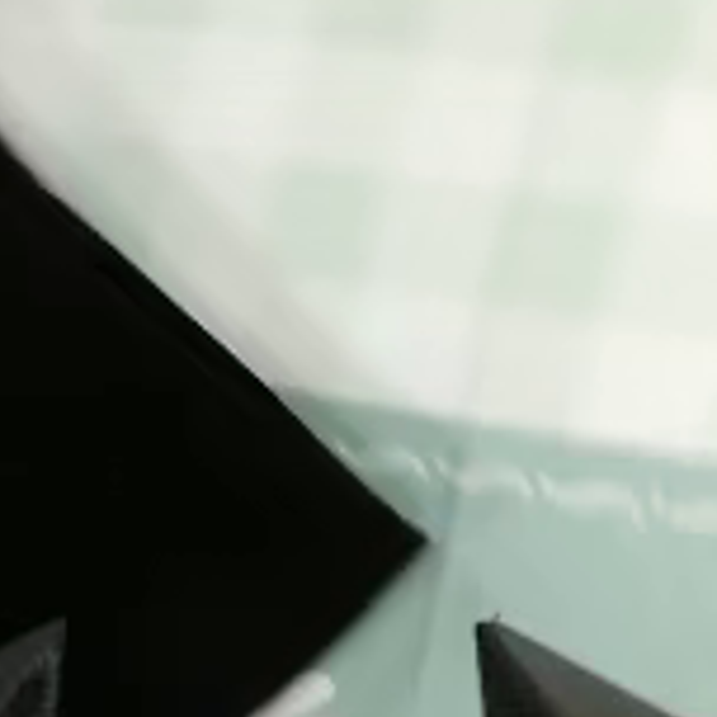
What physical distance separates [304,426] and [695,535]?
13.2 centimetres

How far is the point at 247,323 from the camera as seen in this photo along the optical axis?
15.07 inches

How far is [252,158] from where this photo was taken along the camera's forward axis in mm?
381

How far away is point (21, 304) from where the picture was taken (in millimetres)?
375

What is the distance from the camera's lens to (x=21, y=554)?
37.9 cm

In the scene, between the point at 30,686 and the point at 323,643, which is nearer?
the point at 30,686

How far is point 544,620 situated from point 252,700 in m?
0.11

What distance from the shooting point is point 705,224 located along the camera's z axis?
34.8 cm

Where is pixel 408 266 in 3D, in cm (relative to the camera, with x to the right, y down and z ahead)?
(1.6, -3.1, 37.0)

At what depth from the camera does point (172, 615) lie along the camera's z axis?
1.242 ft

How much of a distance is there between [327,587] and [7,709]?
0.23 metres

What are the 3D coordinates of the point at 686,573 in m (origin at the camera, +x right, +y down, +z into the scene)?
(0.104, 0.069, 0.352)

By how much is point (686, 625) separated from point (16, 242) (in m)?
0.26

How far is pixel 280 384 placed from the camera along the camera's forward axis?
0.38 m

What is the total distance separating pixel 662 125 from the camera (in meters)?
0.35

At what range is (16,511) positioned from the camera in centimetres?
37.8

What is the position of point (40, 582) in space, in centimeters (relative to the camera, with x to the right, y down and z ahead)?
(-11.5, 8.1, 37.9)

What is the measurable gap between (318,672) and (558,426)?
121 mm

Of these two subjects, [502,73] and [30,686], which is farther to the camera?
[502,73]

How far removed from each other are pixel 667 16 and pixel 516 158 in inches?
2.32
